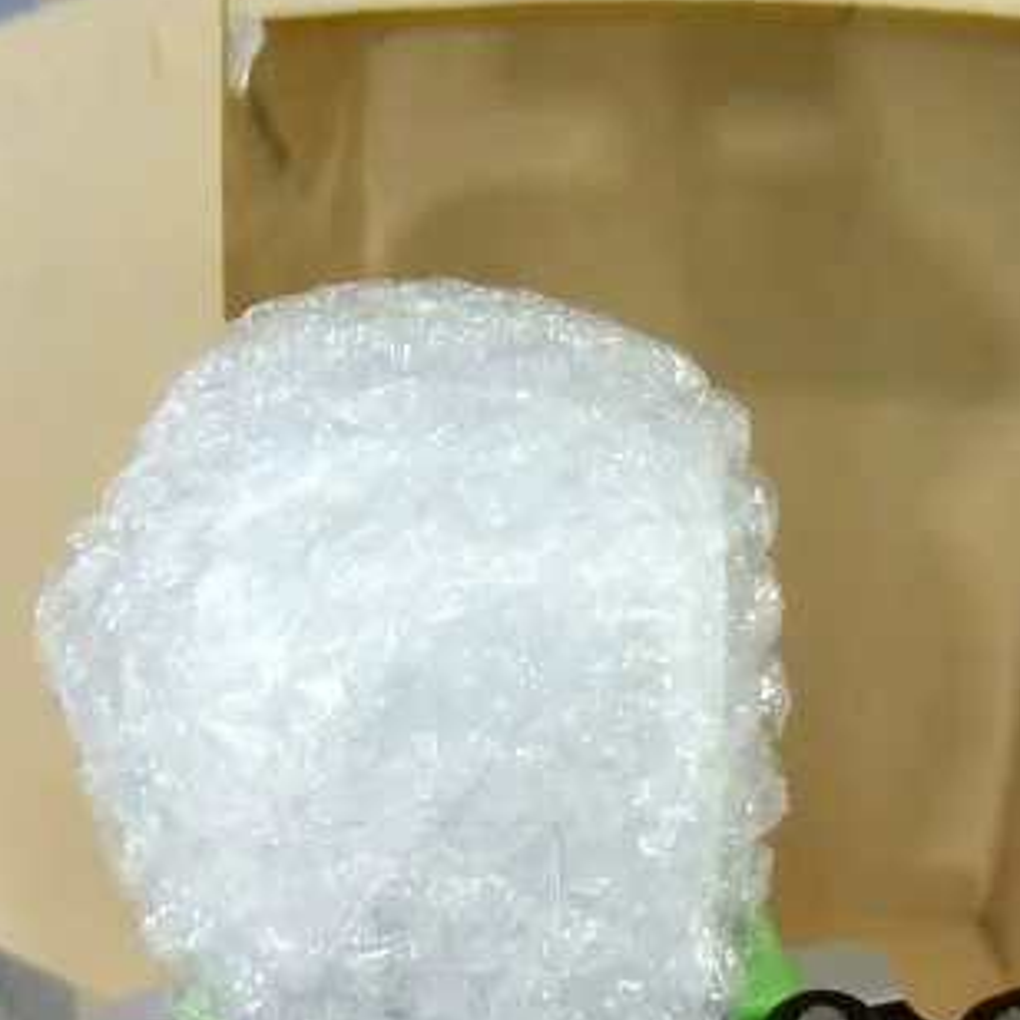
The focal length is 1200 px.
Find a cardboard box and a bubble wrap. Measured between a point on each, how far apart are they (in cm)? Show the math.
Cardboard box: at (895, 180), depth: about 27.7 cm
Bubble wrap: at (408, 627), depth: about 9.7 cm
Offset across the image: about 14.7 cm
Depth offset = 27.7 - 9.7 = 18.0 cm
Distance = sqrt(offset across the image^2 + depth offset^2) = sqrt(14.7^2 + 18.0^2) = 23.2 cm
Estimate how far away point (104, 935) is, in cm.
28.2
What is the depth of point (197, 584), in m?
0.100
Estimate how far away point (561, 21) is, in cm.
27.9
